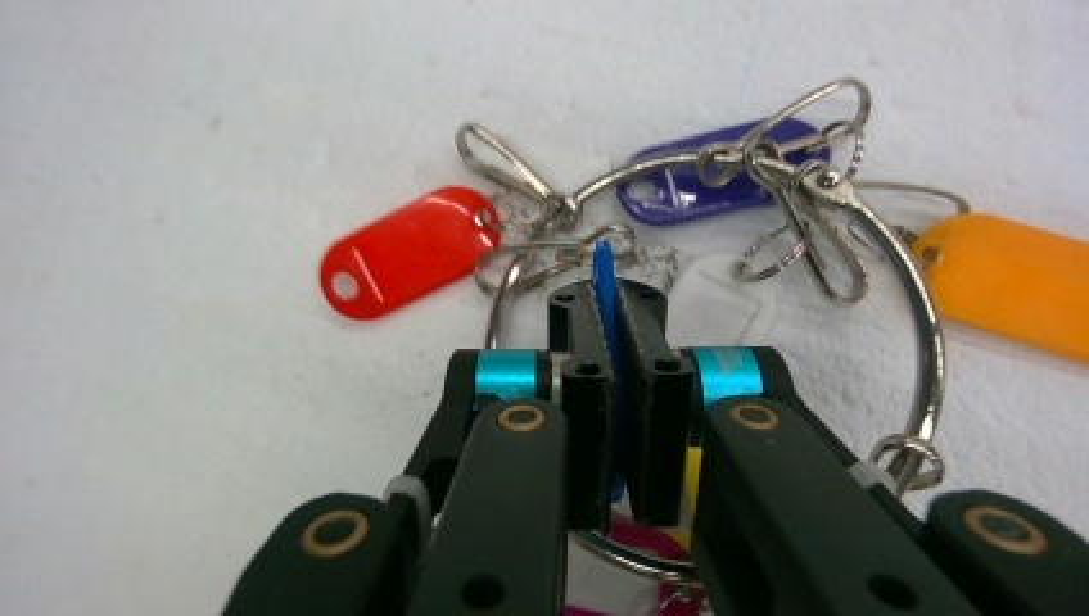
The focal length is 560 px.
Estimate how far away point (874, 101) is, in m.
0.13
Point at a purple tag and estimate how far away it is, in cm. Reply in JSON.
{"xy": [699, 193], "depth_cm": 12.8}
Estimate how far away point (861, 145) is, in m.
0.13
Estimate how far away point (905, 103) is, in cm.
12.8
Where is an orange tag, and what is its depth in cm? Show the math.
Pixel: (1015, 286)
Edges: (991, 331), (1026, 224)
Apparent span = √((1026 − 991)² + (331 − 224)²) = 113 px
True span ≈ 2.2 cm
Distance = focal length × true span / apparent span = 560 × 2.2 / 113 = 10.9 cm
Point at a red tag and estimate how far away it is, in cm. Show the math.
Pixel: (409, 250)
Edges: (327, 294), (495, 210)
Apparent span = √((495 − 327)² + (294 − 210)²) = 188 px
True span ≈ 4.7 cm
Distance = focal length × true span / apparent span = 560 × 4.7 / 188 = 14.0 cm
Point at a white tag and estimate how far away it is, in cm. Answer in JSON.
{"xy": [725, 301], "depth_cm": 12.6}
